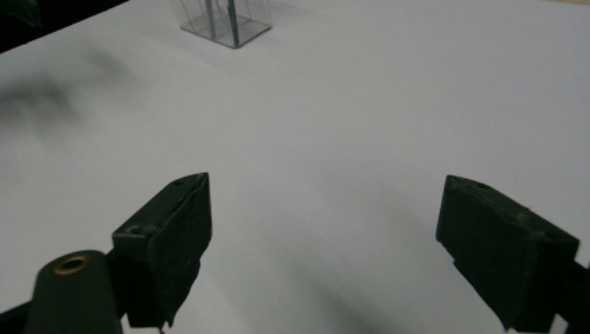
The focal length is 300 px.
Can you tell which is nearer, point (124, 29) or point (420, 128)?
point (420, 128)

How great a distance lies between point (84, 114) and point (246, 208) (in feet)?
0.74

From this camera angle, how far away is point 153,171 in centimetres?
23.1

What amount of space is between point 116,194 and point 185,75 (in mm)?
151

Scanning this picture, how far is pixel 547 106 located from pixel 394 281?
16.9cm

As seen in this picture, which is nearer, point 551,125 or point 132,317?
point 132,317

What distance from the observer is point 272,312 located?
0.15m

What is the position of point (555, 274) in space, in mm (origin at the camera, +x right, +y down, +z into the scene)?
(55, 23, 63)

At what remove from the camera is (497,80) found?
0.760 feet

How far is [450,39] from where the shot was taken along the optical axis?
27.9 cm

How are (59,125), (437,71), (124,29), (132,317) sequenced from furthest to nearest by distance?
(124,29)
(59,125)
(437,71)
(132,317)

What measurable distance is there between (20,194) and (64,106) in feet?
0.39

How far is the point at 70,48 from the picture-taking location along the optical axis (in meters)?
0.42

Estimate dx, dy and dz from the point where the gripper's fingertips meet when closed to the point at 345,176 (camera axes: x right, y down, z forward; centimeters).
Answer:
(2.4, -0.1, 8.4)

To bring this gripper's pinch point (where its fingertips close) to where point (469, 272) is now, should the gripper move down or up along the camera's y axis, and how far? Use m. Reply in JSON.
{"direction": "down", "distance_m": 0.022}

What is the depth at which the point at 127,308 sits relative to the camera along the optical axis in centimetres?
6.6

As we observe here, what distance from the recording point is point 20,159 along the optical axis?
272 millimetres

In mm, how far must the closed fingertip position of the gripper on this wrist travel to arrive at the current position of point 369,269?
69

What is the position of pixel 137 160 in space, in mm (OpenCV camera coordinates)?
(-127, -5, 243)

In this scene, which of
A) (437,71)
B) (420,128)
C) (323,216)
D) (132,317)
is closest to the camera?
(132,317)

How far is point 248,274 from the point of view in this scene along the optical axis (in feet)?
0.54

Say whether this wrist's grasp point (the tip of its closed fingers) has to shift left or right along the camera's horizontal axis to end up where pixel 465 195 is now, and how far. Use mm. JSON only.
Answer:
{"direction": "right", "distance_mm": 38}

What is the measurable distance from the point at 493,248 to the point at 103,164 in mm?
270

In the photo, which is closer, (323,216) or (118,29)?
(323,216)

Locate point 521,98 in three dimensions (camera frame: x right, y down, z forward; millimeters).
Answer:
(163, -50, 216)

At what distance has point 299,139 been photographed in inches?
8.86

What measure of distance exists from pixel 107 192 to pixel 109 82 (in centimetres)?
17.5
